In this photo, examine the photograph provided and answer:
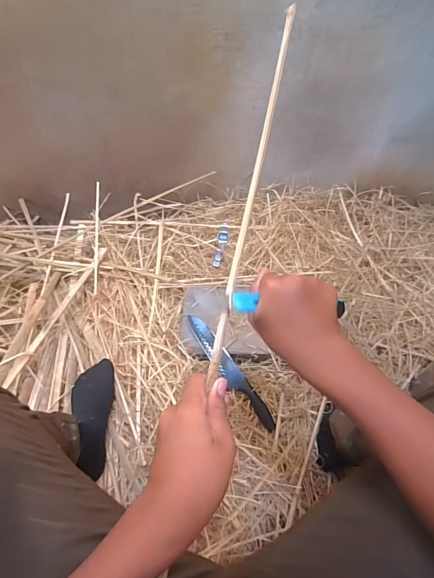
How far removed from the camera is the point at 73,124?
89.0 cm

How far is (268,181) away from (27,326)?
0.749 meters

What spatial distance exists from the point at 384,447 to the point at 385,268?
759 mm

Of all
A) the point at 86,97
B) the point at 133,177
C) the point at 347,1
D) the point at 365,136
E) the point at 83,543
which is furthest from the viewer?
the point at 133,177

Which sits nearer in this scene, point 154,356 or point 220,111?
point 154,356

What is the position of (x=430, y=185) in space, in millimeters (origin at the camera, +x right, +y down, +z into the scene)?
(633, -305, 1039)

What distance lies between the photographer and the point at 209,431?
295 millimetres

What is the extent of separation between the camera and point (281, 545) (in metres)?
0.384

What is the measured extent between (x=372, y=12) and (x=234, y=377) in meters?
0.810

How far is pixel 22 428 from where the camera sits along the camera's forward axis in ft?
1.120

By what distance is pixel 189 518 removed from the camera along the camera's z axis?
26.1 cm

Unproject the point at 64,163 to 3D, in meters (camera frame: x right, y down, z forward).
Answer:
(-0.431, -0.353, 0.968)

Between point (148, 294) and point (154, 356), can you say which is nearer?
point (154, 356)

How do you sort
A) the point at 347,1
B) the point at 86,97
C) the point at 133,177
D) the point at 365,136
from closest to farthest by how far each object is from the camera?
the point at 347,1
the point at 86,97
the point at 365,136
the point at 133,177

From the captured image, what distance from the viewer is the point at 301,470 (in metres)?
0.662

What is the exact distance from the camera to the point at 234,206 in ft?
3.457

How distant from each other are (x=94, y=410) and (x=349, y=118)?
0.929 m

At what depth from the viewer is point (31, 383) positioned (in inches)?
30.37

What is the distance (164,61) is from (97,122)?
235 mm

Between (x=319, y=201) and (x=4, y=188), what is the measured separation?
0.954 m

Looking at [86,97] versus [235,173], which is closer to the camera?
[86,97]

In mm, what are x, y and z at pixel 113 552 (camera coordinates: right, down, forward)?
(-80, 206, 259)

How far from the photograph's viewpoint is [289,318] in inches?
13.99
